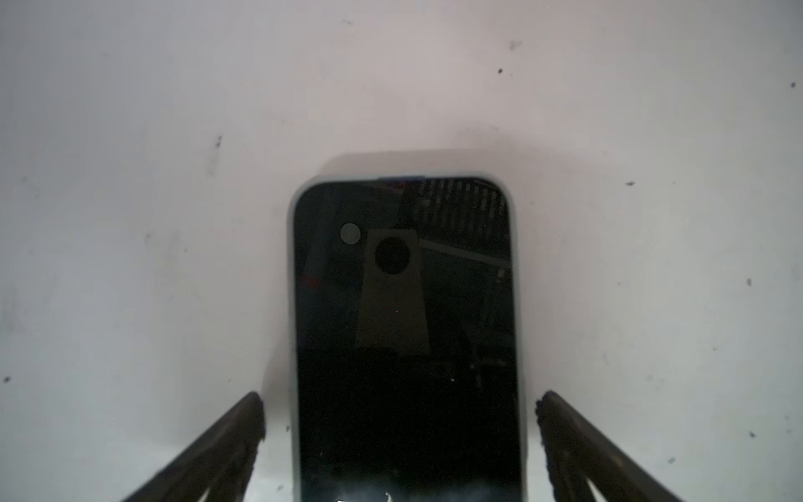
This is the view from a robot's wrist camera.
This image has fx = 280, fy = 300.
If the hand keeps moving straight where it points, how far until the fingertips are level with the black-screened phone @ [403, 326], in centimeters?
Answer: 0.7
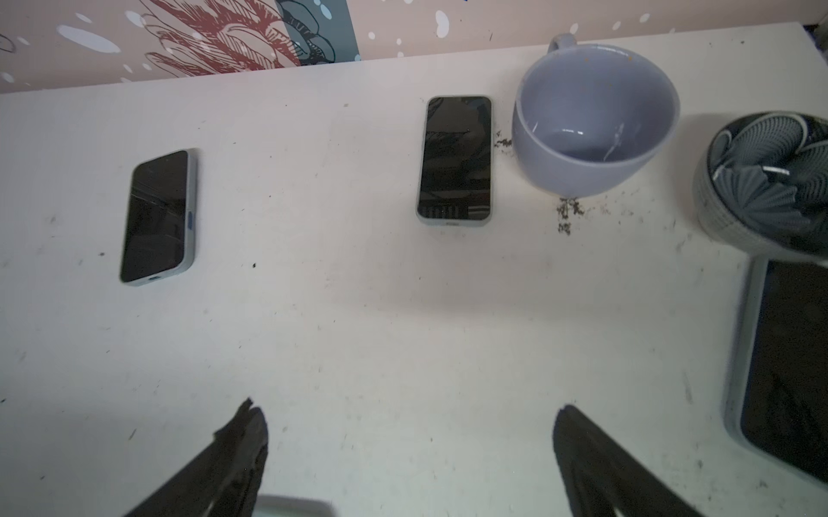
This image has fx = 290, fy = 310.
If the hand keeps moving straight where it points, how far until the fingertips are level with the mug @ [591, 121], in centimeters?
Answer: 24.0
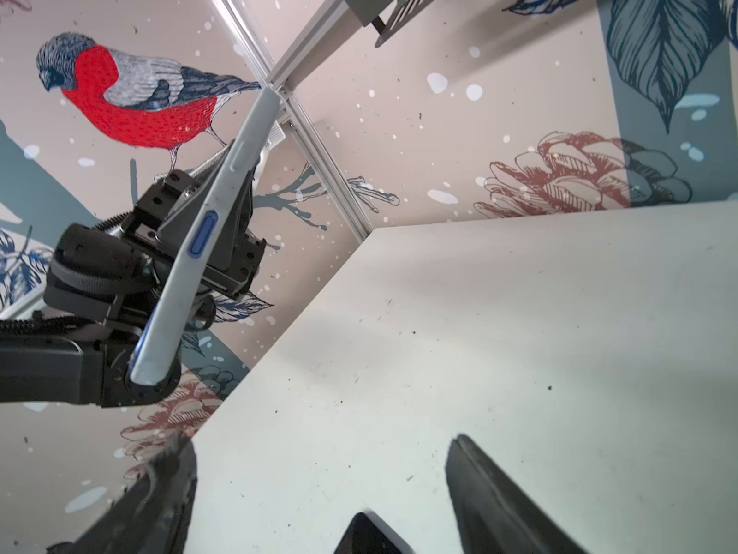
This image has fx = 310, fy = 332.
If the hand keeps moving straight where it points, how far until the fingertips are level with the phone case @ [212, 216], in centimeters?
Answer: 6.6
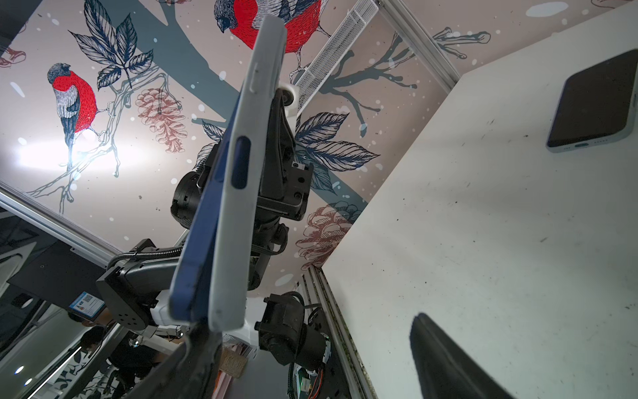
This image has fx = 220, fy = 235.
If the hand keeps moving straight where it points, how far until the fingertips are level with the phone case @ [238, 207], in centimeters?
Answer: 0.6
